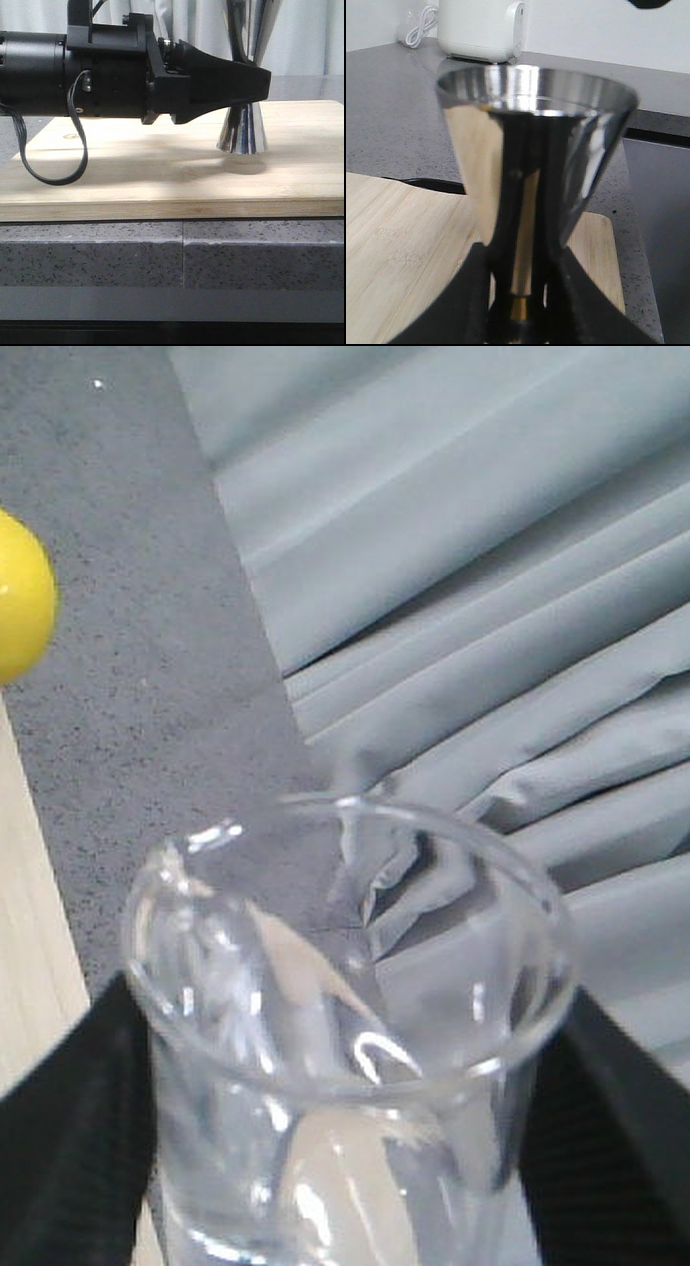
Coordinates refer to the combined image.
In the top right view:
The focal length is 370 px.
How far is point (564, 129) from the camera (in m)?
0.067
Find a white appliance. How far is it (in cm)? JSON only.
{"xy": [482, 28], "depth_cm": 89.2}
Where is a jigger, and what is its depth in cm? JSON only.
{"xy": [536, 135], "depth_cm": 6.8}
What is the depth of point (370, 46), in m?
0.966
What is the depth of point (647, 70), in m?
1.154
